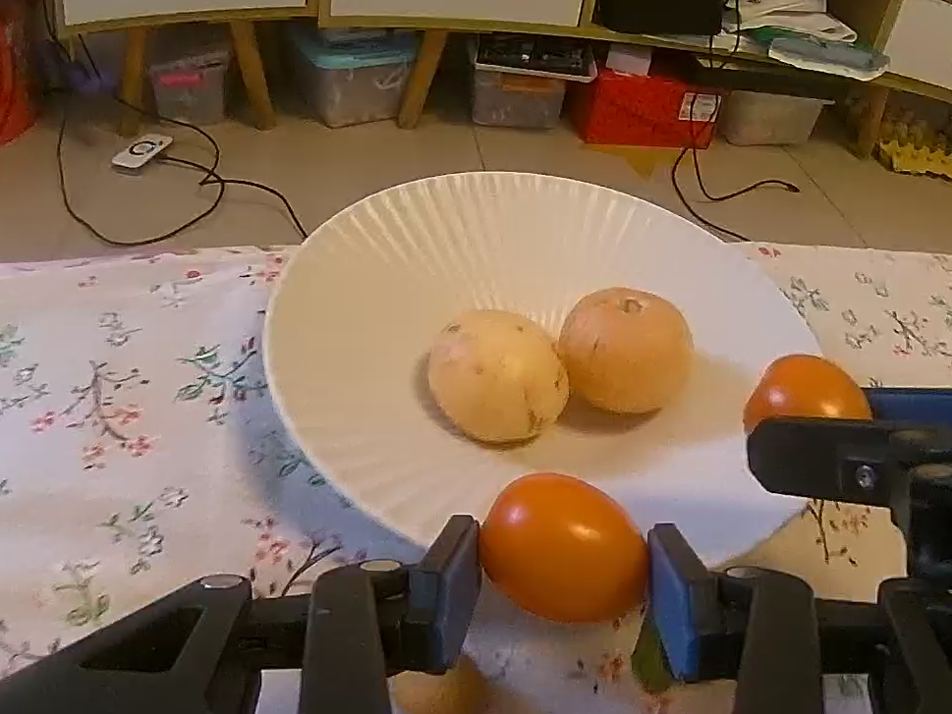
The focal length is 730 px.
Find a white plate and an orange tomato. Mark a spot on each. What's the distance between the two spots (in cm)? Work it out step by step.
White plate: at (358, 310), depth ≈ 27.1 cm
Orange tomato: at (565, 554), depth ≈ 14.3 cm
Gap across the image ≈ 9.8 cm
Depth gap = 27.1 - 14.3 = 12.8 cm
Total distance = sqrt(gap across the image^2 + depth gap^2) = sqrt(9.8^2 + 12.8^2) = 16.1 cm
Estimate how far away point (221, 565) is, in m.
0.21
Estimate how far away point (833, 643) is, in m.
0.09
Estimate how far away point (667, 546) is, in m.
0.14
